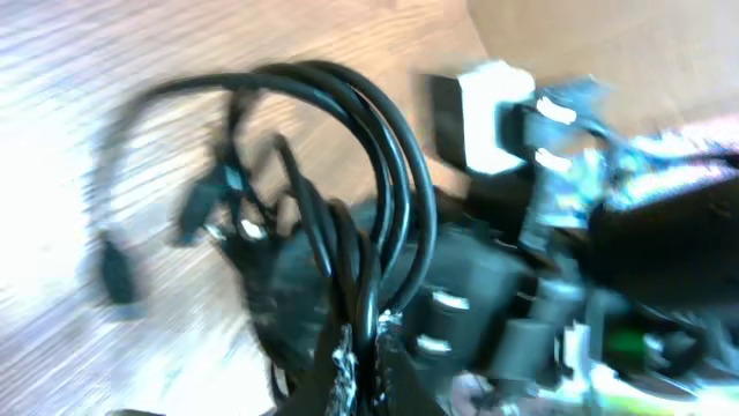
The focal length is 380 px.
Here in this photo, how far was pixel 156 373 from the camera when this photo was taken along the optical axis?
0.273 m

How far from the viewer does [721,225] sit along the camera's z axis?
134 mm

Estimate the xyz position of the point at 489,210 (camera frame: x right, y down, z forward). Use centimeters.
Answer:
(5.3, 0.1, 16.8)

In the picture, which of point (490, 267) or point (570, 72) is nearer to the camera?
point (490, 267)

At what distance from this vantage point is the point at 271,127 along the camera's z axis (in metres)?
0.379

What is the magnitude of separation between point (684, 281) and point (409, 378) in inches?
5.55

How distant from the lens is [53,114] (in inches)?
10.02

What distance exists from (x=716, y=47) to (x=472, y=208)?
72.8cm

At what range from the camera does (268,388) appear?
0.332 meters

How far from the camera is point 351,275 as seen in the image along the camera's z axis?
0.091 metres

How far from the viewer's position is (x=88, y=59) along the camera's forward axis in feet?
0.899

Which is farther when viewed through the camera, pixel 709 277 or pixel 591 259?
pixel 591 259

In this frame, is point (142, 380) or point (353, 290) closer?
point (353, 290)

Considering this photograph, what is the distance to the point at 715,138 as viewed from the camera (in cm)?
68.0

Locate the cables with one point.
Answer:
[395,173]

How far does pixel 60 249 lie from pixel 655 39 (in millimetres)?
866

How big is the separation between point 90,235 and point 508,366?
277 millimetres

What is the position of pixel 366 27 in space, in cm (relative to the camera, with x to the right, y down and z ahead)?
(-0.5, -24.9, 51.3)
